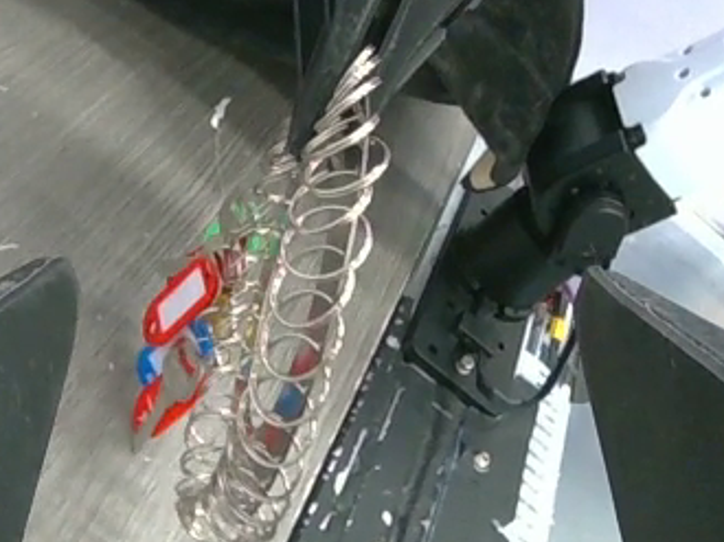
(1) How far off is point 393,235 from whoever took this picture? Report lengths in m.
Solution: 0.542 meters
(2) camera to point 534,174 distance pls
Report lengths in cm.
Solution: 47.5 centimeters
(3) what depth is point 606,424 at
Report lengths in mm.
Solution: 143 millimeters
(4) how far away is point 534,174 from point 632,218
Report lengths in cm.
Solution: 5.7 centimeters
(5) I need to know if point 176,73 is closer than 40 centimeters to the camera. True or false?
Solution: False
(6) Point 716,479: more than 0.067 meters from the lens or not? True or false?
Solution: True
